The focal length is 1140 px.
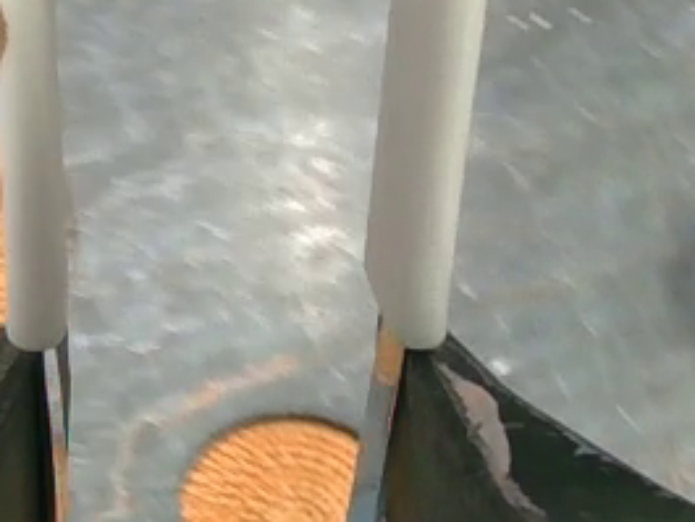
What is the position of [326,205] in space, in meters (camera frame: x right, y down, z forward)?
(-0.009, -0.022, 0.437)

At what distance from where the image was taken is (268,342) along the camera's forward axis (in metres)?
0.46

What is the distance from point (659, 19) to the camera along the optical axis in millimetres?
403

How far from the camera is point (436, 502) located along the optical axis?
0.315ft

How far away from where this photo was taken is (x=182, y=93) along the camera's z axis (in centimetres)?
42.9

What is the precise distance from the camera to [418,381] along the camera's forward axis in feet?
0.37

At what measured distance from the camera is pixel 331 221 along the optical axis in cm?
43.9

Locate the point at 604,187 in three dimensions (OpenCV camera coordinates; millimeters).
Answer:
(92, -27, 423)

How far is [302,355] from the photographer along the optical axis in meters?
0.46

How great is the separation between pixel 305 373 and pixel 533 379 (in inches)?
3.48

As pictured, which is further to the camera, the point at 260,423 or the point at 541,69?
the point at 260,423

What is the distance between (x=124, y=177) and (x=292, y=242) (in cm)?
7.1

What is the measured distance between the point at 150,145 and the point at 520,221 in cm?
14.4

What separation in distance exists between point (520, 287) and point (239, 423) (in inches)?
4.98

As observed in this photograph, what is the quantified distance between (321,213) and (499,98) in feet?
0.26

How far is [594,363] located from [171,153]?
180 mm

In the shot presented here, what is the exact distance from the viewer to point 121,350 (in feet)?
1.53

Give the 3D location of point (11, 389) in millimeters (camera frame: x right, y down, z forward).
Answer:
(-32, 12, 106)

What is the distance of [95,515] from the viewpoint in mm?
490
